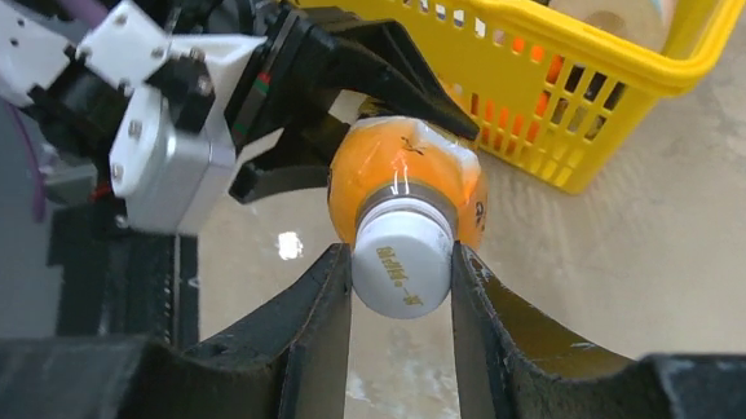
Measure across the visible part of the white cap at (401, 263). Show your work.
Real size ≈ 3.7 cm
Opposite edges: (397, 317), (407, 197)
Size in the image = √((407 - 397)² + (317 - 197)²) = 120 px
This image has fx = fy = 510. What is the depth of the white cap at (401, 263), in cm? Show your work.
Depth = focal length × real size / size in the image = 510 × 3.7 / 120 = 15.7 cm
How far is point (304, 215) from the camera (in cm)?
53.2
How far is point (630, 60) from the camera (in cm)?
29.7
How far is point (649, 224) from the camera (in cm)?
50.2
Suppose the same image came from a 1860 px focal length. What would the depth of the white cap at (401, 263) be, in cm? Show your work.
Depth = focal length × real size / size in the image = 1860 × 3.7 / 120 = 57.4 cm
